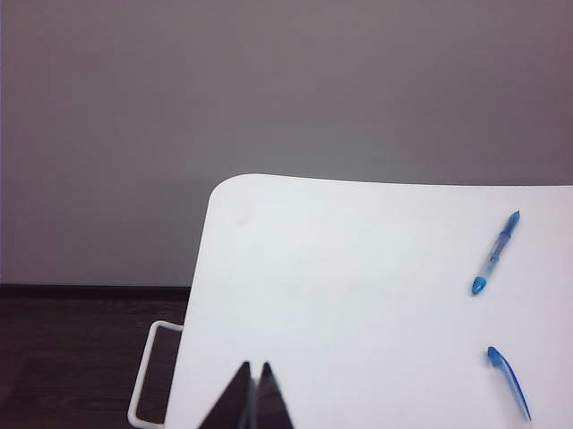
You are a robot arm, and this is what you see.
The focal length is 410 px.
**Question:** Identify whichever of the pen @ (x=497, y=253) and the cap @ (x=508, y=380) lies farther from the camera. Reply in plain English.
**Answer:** Seen from the camera, of the pen @ (x=497, y=253) and the cap @ (x=508, y=380) the further one is the pen.

